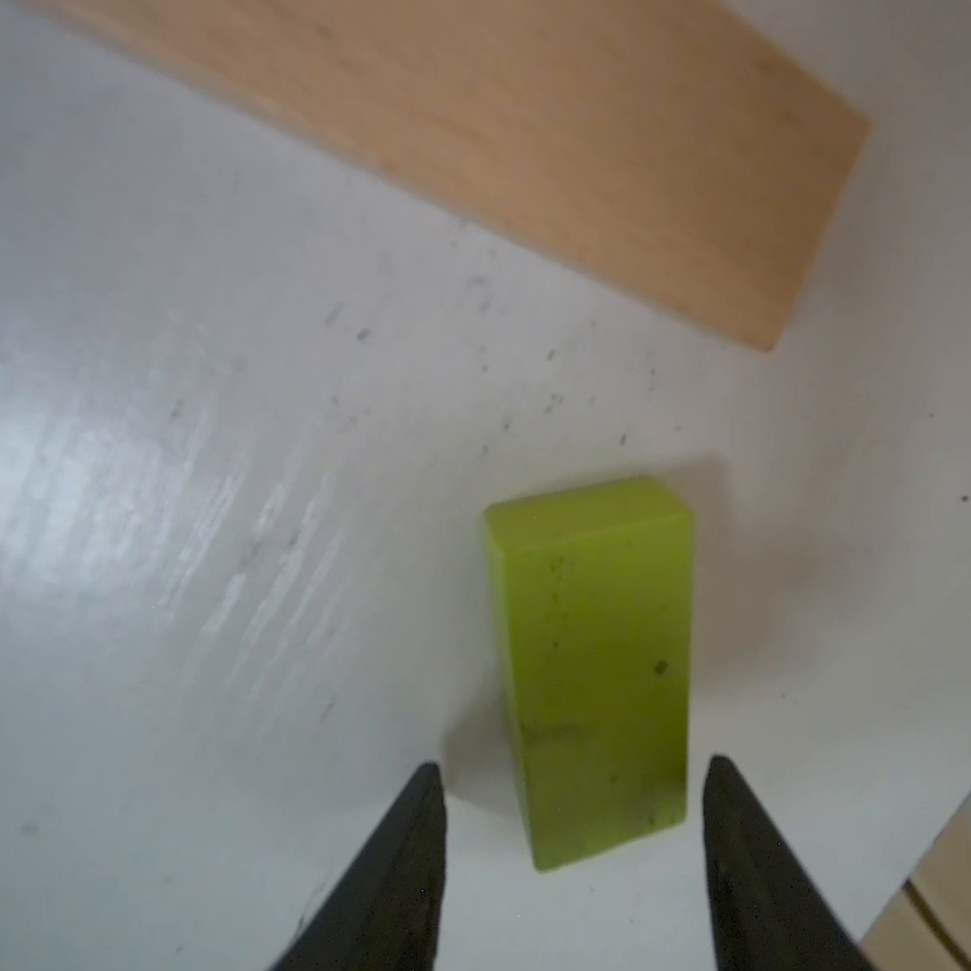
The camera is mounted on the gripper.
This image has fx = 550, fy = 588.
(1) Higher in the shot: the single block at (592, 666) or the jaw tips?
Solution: the single block at (592, 666)
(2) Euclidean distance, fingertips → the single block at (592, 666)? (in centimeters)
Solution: 2.9
